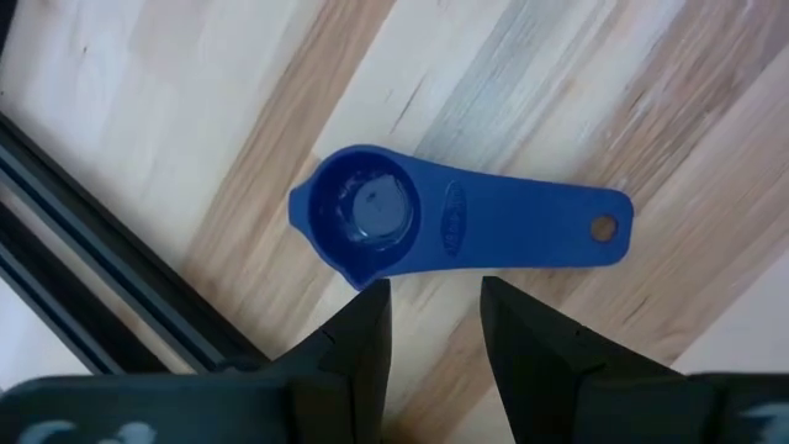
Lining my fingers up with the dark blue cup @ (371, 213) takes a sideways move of 0.022m left.
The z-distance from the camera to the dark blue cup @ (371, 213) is 0.177m.
